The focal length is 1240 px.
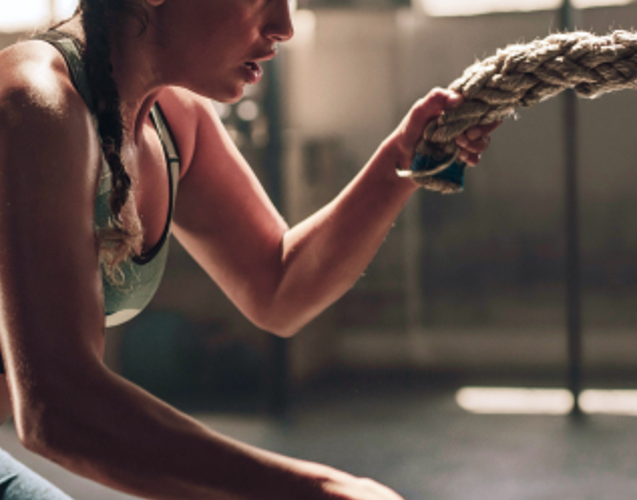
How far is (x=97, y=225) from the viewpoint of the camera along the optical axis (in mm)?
972

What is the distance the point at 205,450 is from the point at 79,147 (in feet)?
0.82

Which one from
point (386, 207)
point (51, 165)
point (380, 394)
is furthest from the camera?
point (380, 394)

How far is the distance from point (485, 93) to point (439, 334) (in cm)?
496

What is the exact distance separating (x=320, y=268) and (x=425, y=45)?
15.0ft

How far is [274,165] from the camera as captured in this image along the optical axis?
4961 mm

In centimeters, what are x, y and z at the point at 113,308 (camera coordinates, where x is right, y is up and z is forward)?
(-17, -5, 108)

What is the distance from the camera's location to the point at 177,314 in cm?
543

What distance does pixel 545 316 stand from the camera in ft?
18.5

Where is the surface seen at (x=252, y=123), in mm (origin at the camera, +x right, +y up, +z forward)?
(-270, 520, 5150)

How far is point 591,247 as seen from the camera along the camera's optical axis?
5640 millimetres

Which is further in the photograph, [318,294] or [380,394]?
[380,394]

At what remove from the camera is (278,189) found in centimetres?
496

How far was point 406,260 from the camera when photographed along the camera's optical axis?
19.0 ft

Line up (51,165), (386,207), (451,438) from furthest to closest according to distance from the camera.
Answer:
(451,438), (386,207), (51,165)

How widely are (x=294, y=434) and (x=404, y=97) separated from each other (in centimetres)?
178

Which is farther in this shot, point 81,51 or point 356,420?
point 356,420

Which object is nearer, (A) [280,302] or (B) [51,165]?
(B) [51,165]

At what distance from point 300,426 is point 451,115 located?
155 inches

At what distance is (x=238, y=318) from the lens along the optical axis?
17.6 feet

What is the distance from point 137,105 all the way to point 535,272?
4753 millimetres

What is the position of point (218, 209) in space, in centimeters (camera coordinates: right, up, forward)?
(-10, 4, 126)

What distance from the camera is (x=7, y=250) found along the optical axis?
84 centimetres
